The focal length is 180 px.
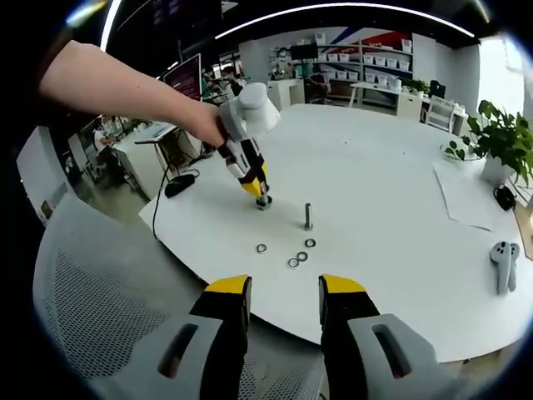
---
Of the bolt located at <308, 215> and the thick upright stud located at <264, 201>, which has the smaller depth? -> The bolt.
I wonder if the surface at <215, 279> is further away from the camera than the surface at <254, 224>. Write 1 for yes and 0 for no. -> 0
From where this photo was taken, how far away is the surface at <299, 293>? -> 22.8 cm.
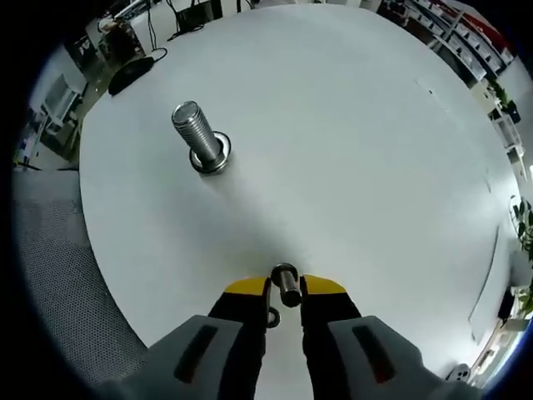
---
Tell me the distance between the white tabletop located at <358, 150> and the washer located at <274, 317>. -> 16.6 cm.
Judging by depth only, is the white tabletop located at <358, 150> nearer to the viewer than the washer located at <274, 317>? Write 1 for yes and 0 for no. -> 0
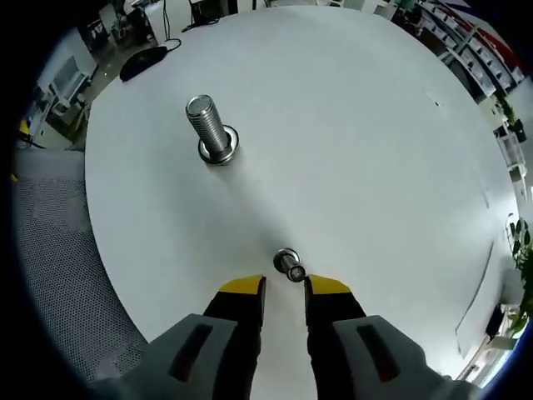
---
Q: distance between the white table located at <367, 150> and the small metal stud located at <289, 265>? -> 13.3 cm.
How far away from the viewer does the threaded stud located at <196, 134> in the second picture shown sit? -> 9.8 cm.
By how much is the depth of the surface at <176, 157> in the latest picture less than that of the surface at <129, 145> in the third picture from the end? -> 124.6 cm.
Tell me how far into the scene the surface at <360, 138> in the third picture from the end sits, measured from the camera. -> 57.2 cm.
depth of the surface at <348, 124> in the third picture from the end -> 69.0 cm.
